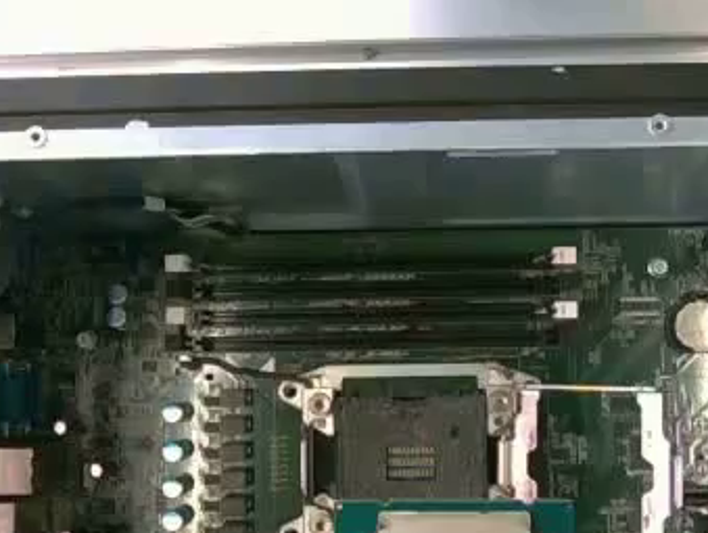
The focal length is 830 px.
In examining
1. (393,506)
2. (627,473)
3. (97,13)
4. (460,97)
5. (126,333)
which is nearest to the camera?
(393,506)

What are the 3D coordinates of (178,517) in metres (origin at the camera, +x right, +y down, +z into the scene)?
(-0.066, 0.095, 0.315)

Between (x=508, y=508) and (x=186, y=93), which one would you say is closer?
(x=508, y=508)

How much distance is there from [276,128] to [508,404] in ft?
0.555

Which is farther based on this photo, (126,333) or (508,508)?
(126,333)

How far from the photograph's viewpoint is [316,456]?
320 millimetres

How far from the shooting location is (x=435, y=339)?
322 mm

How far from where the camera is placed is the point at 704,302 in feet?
1.027

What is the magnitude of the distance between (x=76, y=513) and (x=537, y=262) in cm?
20.6

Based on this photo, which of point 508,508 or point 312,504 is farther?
point 312,504

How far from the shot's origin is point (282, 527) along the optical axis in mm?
318

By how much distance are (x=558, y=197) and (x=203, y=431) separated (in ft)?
0.533

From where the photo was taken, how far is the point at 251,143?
0.608 ft

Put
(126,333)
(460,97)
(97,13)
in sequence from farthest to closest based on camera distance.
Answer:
(97,13)
(126,333)
(460,97)

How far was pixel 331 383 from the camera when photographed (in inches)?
12.74

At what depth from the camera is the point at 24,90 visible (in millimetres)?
191

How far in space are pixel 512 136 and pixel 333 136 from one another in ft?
0.129

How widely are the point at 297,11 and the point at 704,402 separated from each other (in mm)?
238

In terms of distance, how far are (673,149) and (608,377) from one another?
15.5cm

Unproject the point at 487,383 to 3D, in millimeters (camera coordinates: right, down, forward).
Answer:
(52, 45, 317)

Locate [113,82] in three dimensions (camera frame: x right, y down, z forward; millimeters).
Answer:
(-53, -41, 189)

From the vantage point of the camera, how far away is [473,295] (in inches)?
12.73

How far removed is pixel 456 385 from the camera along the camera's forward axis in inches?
12.56
